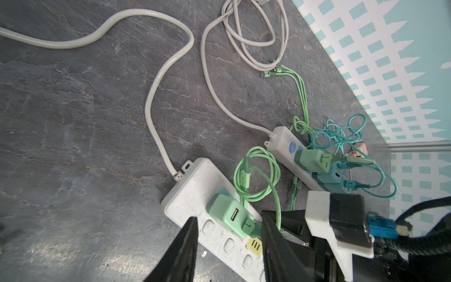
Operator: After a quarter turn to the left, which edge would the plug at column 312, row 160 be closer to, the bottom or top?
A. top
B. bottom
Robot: A
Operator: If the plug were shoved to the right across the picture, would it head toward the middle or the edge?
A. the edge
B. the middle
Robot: A
